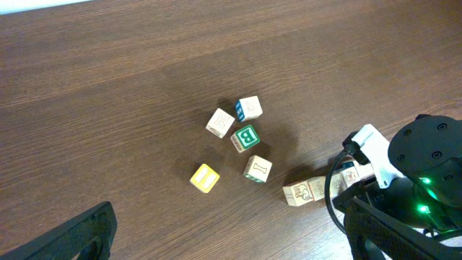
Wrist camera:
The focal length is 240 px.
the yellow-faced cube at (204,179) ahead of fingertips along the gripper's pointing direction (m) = 0.19
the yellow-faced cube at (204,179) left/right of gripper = left
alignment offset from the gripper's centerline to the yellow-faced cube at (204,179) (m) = 0.04 to the left and 0.13 down
